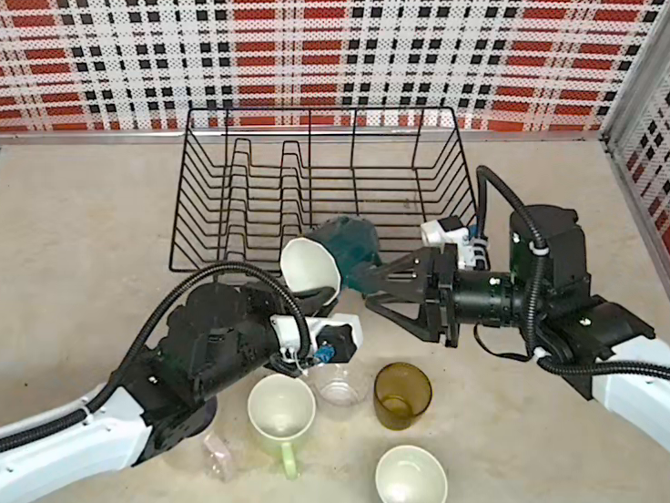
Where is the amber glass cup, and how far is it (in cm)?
(402, 393), 90.1 cm
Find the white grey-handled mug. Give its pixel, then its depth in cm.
(411, 483), 85.1 cm
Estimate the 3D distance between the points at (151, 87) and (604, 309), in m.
0.854
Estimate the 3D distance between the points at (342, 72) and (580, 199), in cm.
46.2
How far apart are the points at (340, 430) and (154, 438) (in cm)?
36.5
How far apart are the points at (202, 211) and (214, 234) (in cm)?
4.1
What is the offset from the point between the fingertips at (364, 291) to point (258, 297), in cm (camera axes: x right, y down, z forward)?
-11.9, 0.3, -2.9
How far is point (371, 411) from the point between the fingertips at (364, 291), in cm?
22.8
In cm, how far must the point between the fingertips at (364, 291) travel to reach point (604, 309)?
24.2
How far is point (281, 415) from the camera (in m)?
0.885
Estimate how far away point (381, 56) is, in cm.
117.4
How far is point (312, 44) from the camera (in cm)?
113.9
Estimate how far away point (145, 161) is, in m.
1.217
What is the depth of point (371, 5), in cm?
108.4
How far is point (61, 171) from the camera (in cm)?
119.7
